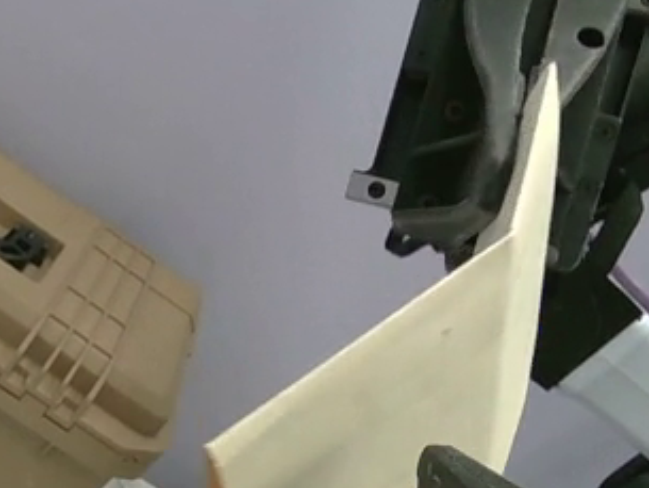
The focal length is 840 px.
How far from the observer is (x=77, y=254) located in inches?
25.44

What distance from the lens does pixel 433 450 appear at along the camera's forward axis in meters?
0.144

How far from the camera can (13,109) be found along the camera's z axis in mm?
741

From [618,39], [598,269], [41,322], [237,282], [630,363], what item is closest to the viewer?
[618,39]

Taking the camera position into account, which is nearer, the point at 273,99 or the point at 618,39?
the point at 618,39

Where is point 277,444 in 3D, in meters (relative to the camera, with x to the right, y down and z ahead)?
(-0.009, 0.040, 0.166)

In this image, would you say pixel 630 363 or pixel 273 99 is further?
pixel 273 99

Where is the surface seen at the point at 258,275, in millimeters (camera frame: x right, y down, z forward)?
(-64, 31, 800)

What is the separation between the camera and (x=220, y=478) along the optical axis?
16.1cm

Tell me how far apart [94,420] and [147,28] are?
0.345 metres

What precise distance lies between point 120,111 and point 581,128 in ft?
1.777

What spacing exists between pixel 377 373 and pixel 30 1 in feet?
2.098

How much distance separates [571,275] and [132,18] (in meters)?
0.469

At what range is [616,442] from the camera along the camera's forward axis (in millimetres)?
865

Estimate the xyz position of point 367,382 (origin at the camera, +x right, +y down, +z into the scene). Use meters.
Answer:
(0.009, 0.028, 0.172)

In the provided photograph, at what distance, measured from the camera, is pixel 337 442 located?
17.4 centimetres

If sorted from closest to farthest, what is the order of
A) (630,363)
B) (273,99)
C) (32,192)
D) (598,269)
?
(598,269), (630,363), (32,192), (273,99)

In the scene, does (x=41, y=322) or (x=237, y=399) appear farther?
(x=237, y=399)

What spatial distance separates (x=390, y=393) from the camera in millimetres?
176

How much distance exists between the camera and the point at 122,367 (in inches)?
22.22

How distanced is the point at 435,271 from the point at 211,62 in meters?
0.275

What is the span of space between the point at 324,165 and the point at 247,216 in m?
0.084

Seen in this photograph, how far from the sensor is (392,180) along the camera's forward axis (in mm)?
298
